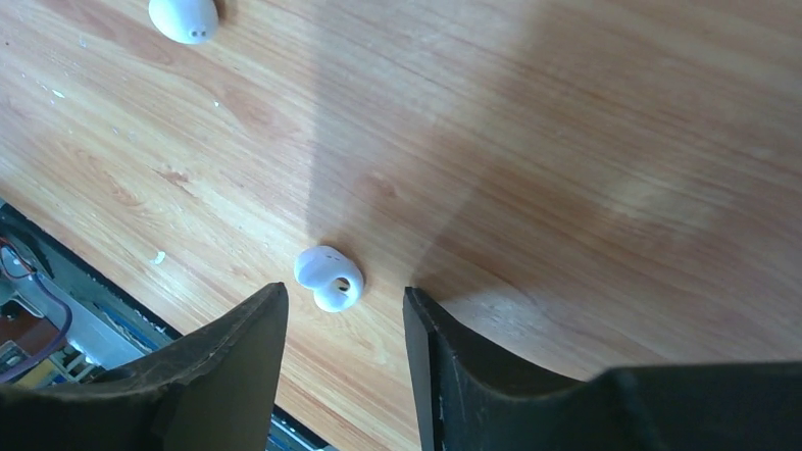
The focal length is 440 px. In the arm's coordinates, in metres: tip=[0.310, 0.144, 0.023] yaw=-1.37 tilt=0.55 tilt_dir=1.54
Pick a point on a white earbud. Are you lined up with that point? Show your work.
White earbud: at (329, 274)
Where the gripper would land: (362, 276)
Error right in the picture ≈ -0.010 m
Error up in the picture ≈ 0.002 m
Picture right, in the arm's axes = (cos(yaw), sin(yaw)) = (cos(-1.37), sin(-1.37)) = (0.199, -0.980)
Picture up, in the arm's axes = (-sin(yaw), cos(yaw)) = (0.980, 0.199)
Move = error right * picture right + error up * picture up = -0.010 * (0.199, -0.980) + 0.002 * (0.980, 0.199) = (0.000, 0.010) m
Goal = tip + move = (0.310, 0.144) + (0.000, 0.010) = (0.310, 0.154) m
Distance to move = sqrt(0.000^2 + 0.010^2) = 0.010 m
Lined up (within 0.02 m)? 0.010 < 0.02, so yes
